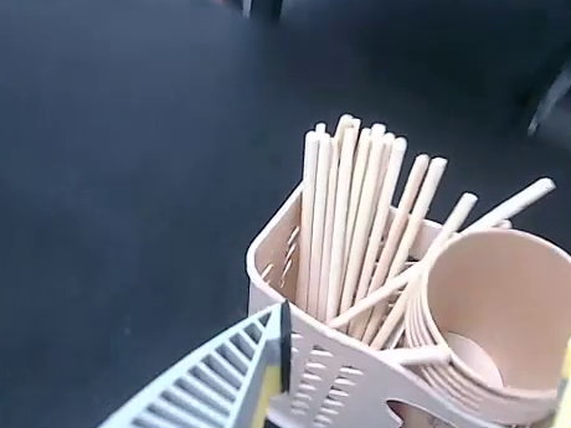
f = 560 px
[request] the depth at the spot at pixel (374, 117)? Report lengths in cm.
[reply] 54.1 centimetres, roughly.
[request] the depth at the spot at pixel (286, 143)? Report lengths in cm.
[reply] 50.6 centimetres, roughly.
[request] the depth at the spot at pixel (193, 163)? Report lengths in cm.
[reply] 48.0 centimetres, roughly.
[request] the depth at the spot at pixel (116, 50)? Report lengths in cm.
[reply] 54.6 centimetres, roughly.
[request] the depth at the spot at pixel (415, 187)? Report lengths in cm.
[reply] 30.4 centimetres, roughly.
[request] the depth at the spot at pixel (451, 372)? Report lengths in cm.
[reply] 22.5 centimetres, roughly.
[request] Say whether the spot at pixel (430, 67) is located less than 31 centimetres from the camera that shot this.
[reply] No
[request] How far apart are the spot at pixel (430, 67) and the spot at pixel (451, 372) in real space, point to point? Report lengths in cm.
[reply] Looks like 45.3 centimetres.
